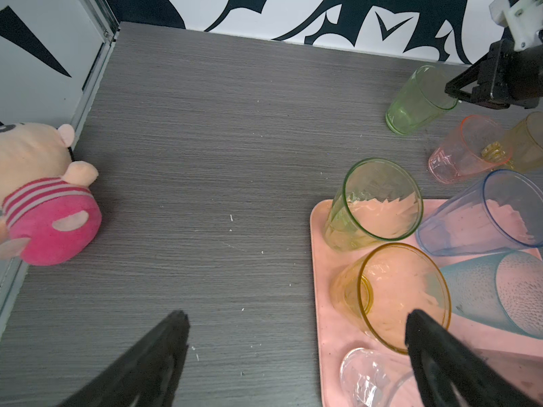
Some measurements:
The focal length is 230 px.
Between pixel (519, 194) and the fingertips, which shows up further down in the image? the fingertips
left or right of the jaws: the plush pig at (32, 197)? left
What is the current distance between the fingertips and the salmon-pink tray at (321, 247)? 249 mm
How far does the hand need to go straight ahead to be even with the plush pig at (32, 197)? 163 mm
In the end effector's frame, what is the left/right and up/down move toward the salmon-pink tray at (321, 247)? 45 mm to the right, 128 mm down
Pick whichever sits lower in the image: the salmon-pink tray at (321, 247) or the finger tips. the finger tips
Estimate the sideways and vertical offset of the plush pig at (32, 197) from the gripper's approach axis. 284 mm to the left, 25 mm down
